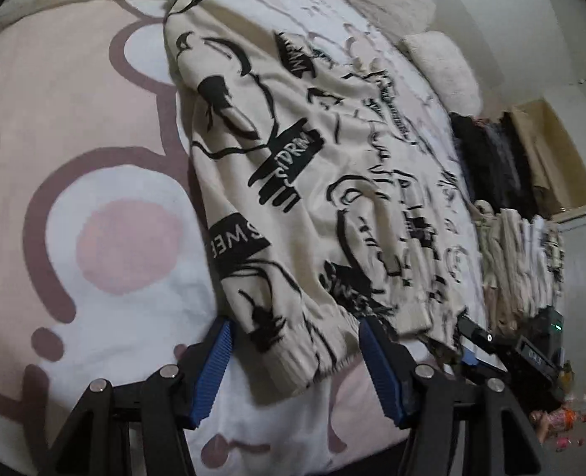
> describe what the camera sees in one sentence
A crumpled cream garment with black lettering and graphics lies on a pink, brown and white patterned fabric surface, with black gripper fingers in front and stacks of folded cloth off to the right.
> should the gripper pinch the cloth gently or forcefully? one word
Gently
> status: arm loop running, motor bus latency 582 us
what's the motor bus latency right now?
The motor bus latency is 582 us.
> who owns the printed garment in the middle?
The photo doesn't show who owns it.
> Tell me the distance from the camera to the point at <87, 177>. Report lengths in mm. A rough figure will do. Digits only.
86
